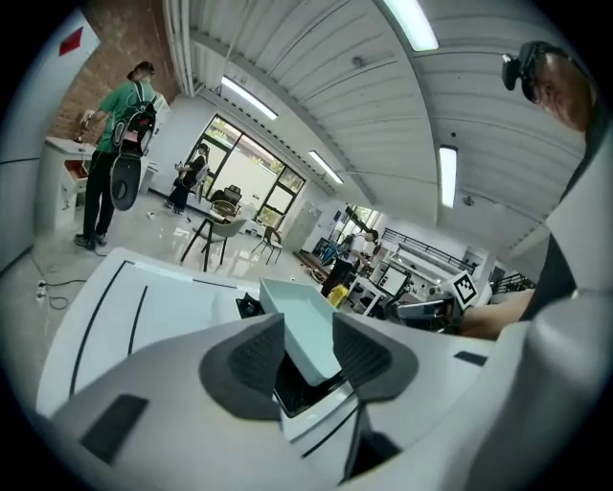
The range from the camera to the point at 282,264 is 329.8 cm.
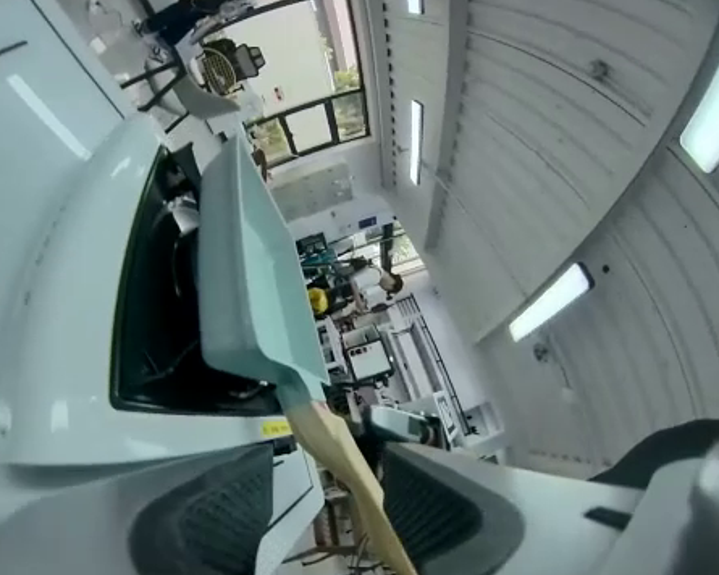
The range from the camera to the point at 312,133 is 409.5 cm.
